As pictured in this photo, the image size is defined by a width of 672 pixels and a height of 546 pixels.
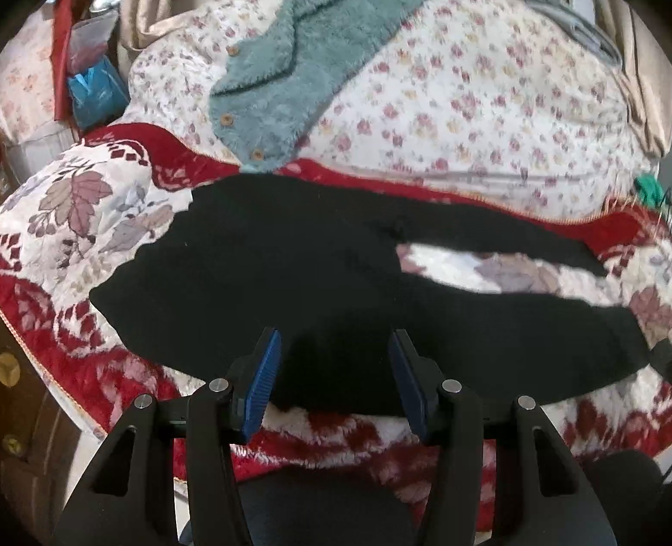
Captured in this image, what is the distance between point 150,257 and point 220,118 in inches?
15.39

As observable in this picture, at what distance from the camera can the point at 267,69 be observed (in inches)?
15.63

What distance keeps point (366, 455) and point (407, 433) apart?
3.1 cm

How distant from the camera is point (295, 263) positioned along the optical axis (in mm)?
217

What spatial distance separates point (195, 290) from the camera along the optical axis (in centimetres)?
19.4

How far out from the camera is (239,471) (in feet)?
0.428

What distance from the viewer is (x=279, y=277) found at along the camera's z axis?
0.206 metres

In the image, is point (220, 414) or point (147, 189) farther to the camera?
point (147, 189)

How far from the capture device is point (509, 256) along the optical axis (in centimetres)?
27.1

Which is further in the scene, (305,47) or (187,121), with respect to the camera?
(187,121)

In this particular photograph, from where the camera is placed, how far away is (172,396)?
150mm

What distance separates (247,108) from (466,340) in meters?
0.537

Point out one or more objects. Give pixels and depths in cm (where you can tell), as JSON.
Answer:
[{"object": "teal fleece jacket", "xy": [295, 78], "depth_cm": 40.7}, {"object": "blue bag", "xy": [95, 95]}, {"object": "floral quilt", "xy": [467, 99], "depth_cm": 39.5}]

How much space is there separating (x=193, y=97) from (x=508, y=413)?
28.34 inches

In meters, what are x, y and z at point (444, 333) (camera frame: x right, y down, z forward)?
(0.080, 0.045, 0.182)

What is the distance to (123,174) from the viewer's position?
34.1cm

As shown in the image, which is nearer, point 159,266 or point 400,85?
point 159,266

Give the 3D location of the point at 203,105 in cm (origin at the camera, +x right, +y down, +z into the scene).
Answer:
(-29.8, -37.8, 45.5)
